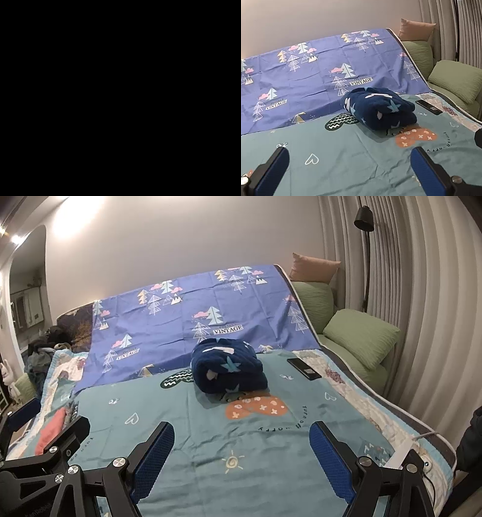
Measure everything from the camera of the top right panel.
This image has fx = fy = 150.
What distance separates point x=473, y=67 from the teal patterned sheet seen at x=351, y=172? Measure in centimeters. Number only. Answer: 114.4
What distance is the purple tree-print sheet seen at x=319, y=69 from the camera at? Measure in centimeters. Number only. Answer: 107.9
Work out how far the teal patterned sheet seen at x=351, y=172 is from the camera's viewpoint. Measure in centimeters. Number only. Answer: 34.6
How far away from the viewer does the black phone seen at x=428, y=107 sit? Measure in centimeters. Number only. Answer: 72.5
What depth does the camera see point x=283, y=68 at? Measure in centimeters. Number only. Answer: 108.8
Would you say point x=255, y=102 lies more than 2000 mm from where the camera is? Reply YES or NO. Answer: NO.
